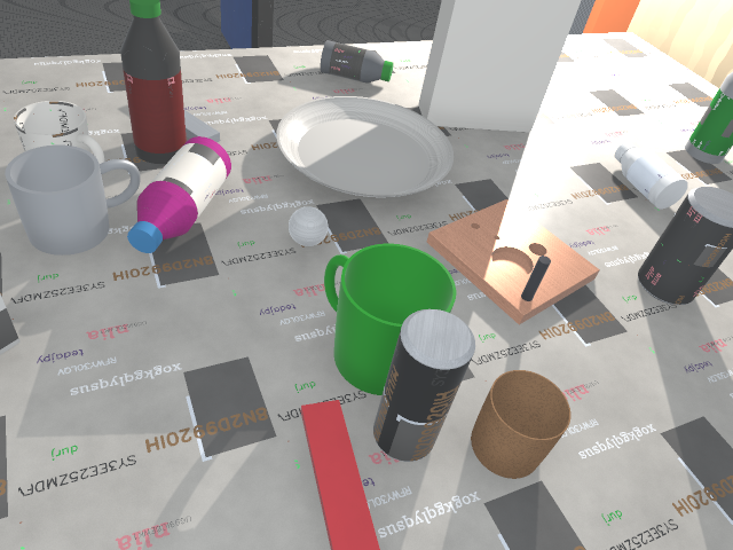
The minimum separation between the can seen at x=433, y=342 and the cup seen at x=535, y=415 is 1.2 inches.
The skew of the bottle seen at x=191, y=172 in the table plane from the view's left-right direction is 77°.
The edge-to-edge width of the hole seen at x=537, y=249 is 0.8 inches.
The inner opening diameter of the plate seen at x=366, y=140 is 8.9 inches.
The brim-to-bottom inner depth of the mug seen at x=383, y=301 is 3.8 inches.
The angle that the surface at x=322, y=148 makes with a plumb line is 90°.
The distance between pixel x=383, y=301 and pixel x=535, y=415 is 6.7 inches.
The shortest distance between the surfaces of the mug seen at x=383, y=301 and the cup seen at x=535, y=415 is 2.2 inches.
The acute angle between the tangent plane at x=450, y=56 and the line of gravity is 0°.
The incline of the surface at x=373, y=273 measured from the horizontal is 88°.
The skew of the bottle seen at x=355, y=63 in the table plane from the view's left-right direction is 12°.
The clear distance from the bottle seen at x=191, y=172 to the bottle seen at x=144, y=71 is 1.1 inches.
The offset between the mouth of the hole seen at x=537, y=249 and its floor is 0.5 inches.
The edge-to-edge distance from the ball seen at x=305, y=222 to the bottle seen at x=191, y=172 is 3.6 inches.
